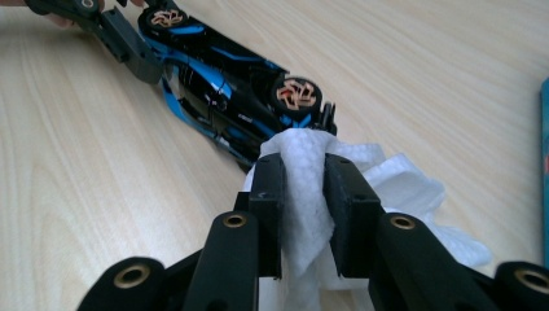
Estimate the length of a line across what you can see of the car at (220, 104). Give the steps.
True size ~ 5.9 cm
Edges: (204, 134), (251, 51)
Size in the image = sqrt((251 - 204)**2 + (134 - 51)**2) = 95 px
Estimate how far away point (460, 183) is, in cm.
16.6
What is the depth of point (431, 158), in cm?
17.6
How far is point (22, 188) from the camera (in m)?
0.166
